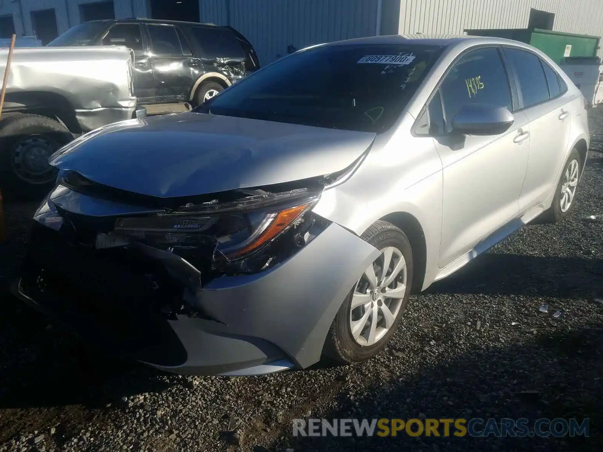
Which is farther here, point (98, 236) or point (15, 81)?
point (15, 81)

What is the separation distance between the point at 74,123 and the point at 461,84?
4034 millimetres

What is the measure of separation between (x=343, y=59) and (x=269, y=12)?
36.9ft

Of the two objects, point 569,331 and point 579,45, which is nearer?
point 569,331

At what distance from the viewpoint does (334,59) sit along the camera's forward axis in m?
3.49

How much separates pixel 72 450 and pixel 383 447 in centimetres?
130

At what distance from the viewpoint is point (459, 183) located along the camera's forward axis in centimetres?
297

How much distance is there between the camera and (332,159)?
2.34 m

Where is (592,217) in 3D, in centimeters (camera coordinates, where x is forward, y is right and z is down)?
(515, 296, -9)

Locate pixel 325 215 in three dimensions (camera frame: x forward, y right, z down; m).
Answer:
(2.19, 0.10, -0.04)

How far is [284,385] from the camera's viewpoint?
2.54 m

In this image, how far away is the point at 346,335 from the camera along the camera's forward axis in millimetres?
2438

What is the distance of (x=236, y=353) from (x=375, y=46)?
2365 mm

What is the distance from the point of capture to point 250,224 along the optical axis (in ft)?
6.79

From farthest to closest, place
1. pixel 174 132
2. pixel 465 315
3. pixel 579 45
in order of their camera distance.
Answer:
pixel 579 45 → pixel 465 315 → pixel 174 132

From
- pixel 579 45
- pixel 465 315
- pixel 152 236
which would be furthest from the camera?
pixel 579 45

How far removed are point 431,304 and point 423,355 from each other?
621 mm

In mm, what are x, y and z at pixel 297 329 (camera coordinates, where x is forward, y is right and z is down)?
(2157, -18, 443)

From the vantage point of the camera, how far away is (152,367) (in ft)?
6.91

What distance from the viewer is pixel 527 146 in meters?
3.69

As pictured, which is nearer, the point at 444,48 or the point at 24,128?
the point at 444,48

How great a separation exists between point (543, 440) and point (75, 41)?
29.7 ft

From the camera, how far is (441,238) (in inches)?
116
